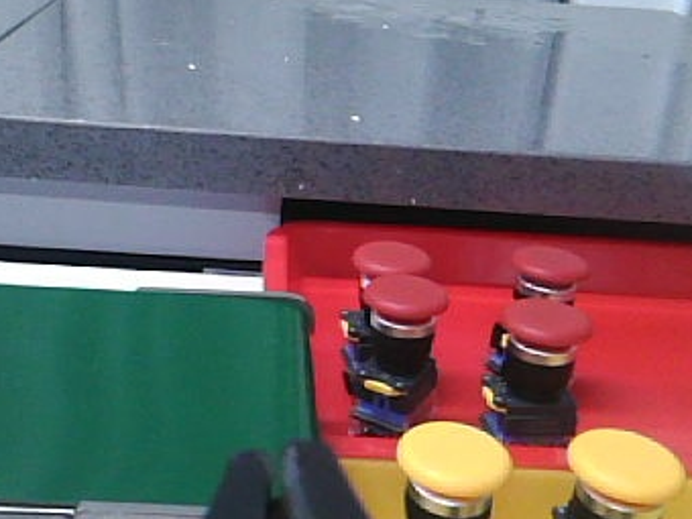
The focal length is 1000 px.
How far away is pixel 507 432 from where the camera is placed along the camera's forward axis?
44.0 centimetres

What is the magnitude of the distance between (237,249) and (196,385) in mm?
267

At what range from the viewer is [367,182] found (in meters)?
0.602

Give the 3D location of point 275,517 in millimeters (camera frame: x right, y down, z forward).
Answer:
(-7, 24, 95)

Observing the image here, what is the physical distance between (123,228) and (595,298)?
0.298 m

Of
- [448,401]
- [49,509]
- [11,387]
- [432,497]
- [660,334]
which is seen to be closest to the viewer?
[49,509]

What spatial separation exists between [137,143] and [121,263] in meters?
0.087

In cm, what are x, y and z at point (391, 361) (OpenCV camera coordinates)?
(2.0, 4.5, 44.8)

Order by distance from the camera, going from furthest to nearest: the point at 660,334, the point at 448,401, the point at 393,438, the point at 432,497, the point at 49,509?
the point at 660,334 > the point at 448,401 > the point at 393,438 > the point at 432,497 > the point at 49,509

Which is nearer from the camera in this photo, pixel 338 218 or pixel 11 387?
pixel 11 387

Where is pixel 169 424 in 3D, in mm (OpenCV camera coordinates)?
(-61, 57, 346)

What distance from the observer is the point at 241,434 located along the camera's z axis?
1.134 ft

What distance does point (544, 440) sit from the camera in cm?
44.2

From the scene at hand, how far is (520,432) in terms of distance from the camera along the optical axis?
0.440 m

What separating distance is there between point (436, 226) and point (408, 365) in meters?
0.196

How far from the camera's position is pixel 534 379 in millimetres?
435

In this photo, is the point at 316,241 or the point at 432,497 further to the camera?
the point at 316,241

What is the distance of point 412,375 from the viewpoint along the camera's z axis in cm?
45.2

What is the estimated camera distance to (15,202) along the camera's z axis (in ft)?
1.987

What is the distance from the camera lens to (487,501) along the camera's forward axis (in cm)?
33.1

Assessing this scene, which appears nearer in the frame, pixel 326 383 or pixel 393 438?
pixel 393 438

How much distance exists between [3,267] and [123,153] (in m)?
0.111

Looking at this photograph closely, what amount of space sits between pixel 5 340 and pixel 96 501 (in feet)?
0.363
